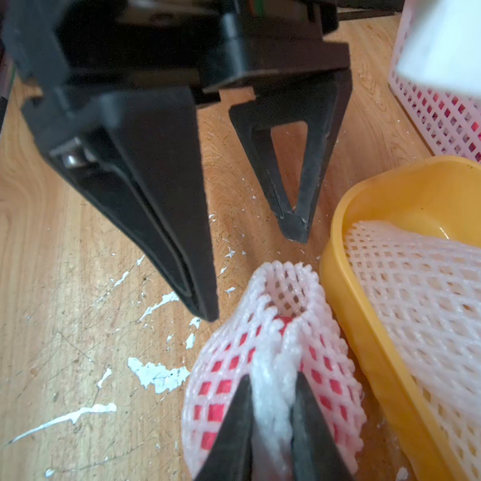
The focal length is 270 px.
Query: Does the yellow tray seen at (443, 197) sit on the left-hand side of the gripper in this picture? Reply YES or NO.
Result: NO.
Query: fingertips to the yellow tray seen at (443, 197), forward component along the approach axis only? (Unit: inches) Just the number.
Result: 6.5
